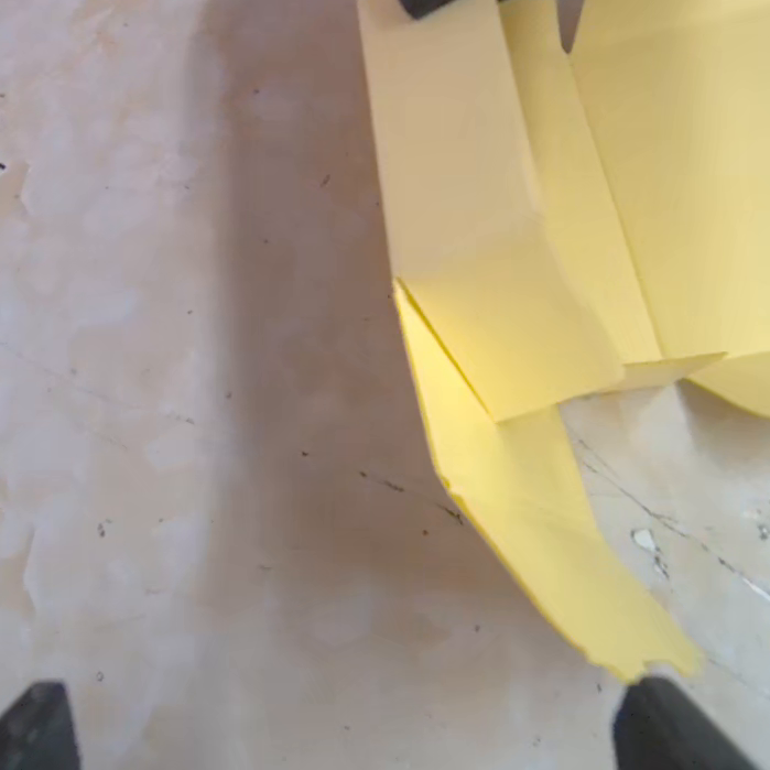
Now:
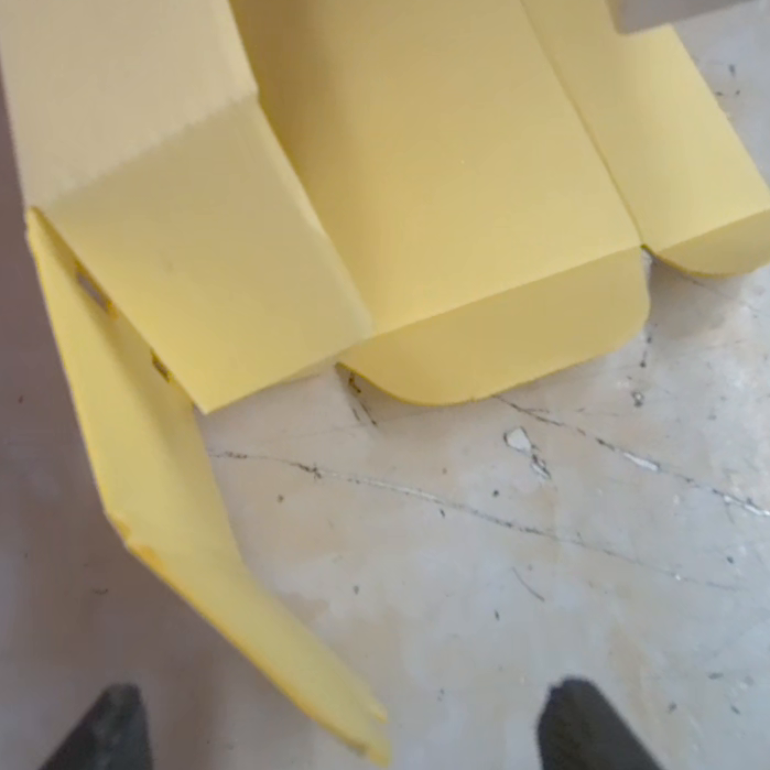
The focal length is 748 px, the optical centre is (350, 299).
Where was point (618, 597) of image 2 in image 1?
[715, 705]
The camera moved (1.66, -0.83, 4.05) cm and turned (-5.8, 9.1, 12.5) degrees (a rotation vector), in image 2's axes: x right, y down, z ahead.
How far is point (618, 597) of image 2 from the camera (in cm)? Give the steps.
In image 1: (715, 705)
Lens distortion: small, but non-square pixels can throw off triangulation
Depth by eye ≈ 19.0 cm
